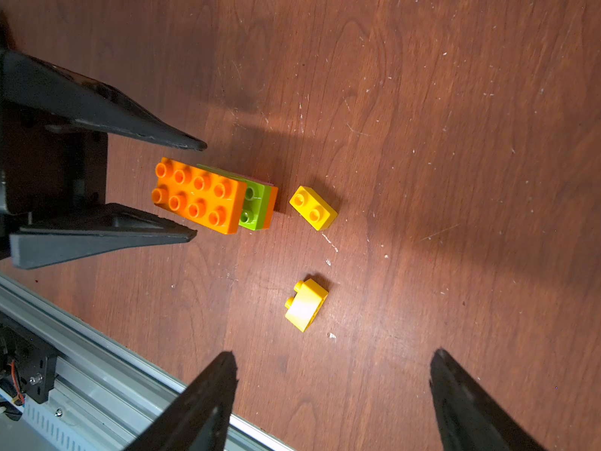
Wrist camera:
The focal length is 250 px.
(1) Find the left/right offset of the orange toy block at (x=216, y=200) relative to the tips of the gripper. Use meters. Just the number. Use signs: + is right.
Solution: -0.076
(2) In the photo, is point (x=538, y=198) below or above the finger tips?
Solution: Above.
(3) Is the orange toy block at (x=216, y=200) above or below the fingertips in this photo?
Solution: Above.
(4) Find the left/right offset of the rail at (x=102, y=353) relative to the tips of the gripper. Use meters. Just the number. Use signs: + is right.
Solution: -0.283
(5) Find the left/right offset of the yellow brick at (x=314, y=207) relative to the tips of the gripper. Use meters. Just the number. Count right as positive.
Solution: -0.016
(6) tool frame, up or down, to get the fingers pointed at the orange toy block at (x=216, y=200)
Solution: up
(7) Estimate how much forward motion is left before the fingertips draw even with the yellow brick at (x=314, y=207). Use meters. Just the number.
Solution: 0.105
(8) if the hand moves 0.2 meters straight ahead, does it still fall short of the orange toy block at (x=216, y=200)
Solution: No.
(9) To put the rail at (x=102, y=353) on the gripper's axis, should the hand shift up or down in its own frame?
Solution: down
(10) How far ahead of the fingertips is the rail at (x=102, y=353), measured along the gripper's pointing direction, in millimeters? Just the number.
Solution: 144
